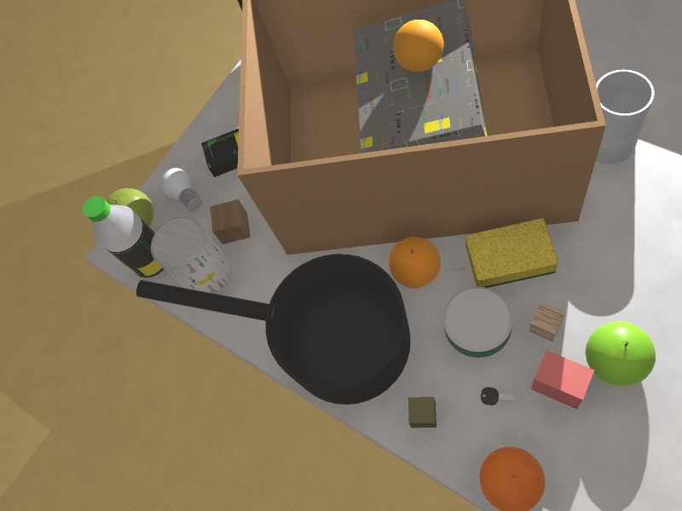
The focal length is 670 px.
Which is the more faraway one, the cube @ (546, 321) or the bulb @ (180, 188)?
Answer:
The bulb.
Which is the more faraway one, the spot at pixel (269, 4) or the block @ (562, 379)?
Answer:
The spot at pixel (269, 4).
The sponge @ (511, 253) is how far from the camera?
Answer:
33.9 inches.
